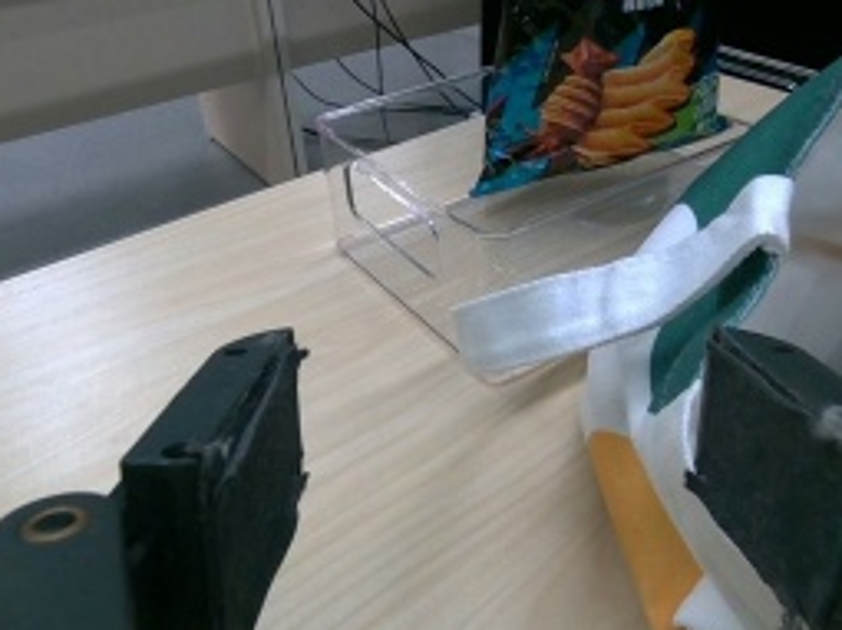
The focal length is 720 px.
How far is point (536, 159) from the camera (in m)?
0.40
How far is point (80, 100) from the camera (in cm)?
139.2
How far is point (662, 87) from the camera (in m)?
0.39
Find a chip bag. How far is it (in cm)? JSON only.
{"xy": [602, 80], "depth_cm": 37.8}
